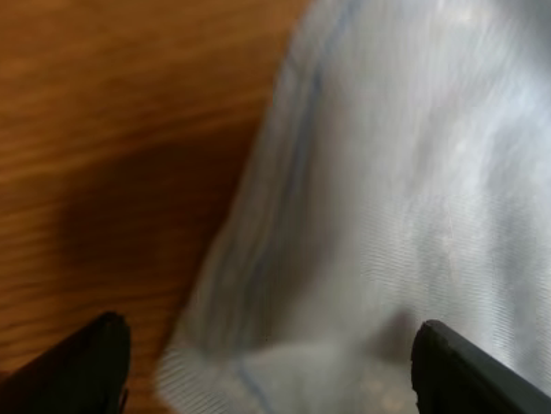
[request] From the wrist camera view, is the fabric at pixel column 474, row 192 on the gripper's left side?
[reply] No
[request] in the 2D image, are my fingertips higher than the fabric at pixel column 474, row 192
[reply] No
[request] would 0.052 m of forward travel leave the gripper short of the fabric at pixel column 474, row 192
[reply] No
